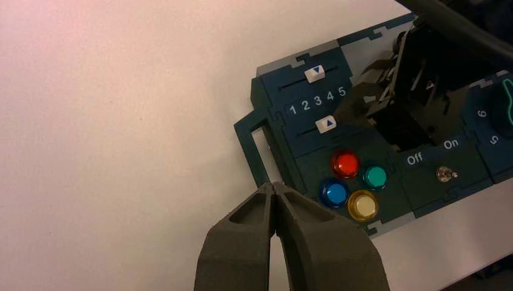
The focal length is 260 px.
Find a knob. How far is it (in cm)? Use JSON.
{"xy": [325, 124], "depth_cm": 28.1}
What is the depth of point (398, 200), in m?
0.285
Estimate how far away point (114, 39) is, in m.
0.384
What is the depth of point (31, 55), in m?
0.377
